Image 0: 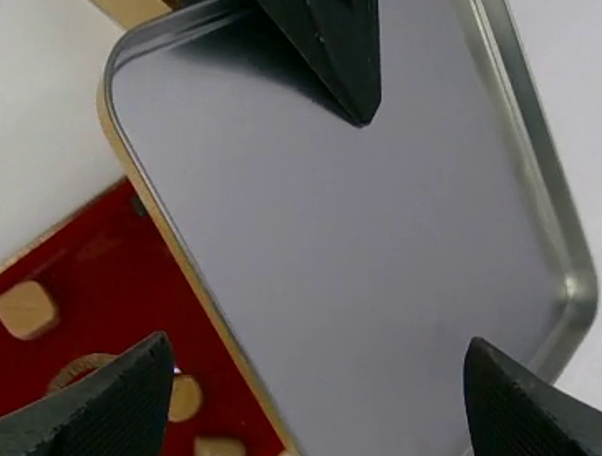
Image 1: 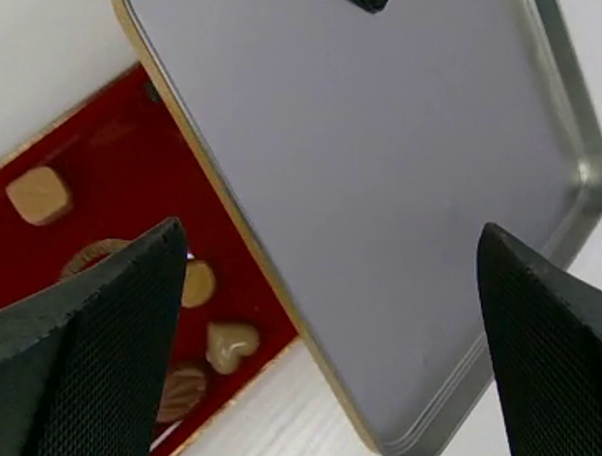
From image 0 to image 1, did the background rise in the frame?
yes
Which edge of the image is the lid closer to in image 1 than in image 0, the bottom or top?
top
